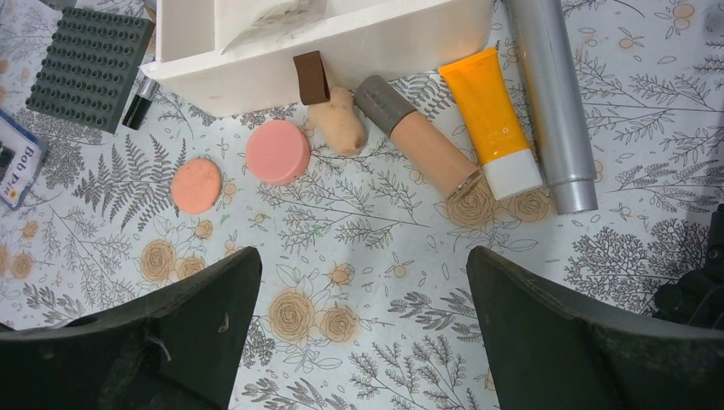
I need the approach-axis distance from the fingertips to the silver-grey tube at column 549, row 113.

13.0 centimeters

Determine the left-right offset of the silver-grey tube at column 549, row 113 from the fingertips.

Right by 12.6 centimeters

